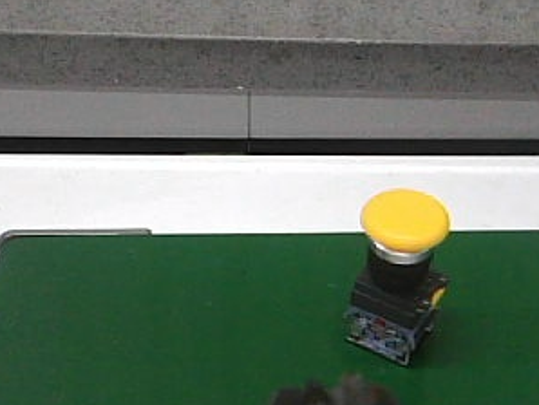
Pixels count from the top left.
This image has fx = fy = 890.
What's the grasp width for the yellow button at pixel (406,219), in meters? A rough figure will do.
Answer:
0.04 m.
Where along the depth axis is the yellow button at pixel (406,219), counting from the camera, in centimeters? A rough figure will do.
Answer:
38 cm.
